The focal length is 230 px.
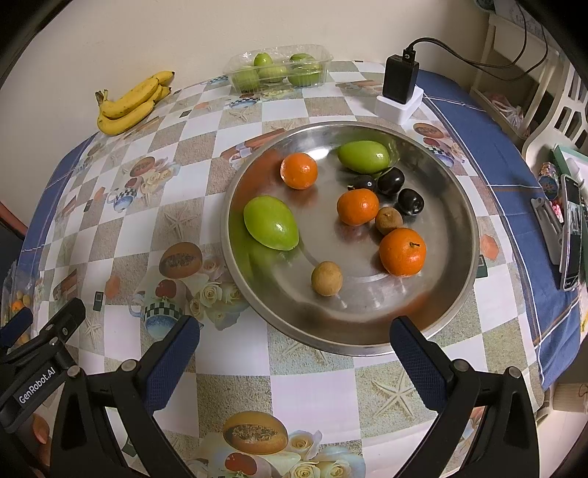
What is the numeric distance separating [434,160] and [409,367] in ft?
0.692

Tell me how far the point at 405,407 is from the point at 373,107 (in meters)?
0.383

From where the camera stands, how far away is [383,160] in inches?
7.83

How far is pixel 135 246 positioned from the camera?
22.2 centimetres

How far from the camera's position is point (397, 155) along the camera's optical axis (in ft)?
0.713

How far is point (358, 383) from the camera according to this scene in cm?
15.0

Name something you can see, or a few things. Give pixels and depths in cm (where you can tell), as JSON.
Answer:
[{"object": "white chair", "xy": [562, 109]}, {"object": "steel tray", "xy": [455, 279], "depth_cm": 15.5}, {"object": "phone", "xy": [571, 235]}, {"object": "white block", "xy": [398, 110], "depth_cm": 24.2}]

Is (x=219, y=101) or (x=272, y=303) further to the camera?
(x=219, y=101)

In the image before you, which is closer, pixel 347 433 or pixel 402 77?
pixel 347 433

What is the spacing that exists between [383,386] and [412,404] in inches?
1.30

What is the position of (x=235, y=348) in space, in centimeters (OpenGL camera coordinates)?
(-4.7, -7.9, -17.0)

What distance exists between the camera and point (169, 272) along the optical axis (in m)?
0.204

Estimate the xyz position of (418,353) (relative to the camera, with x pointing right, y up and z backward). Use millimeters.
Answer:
(50, -40, -74)

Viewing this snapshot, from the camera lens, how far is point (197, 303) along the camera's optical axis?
188 mm

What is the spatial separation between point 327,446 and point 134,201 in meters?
0.357

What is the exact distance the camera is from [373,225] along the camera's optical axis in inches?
7.95

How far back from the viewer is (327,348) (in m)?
0.135
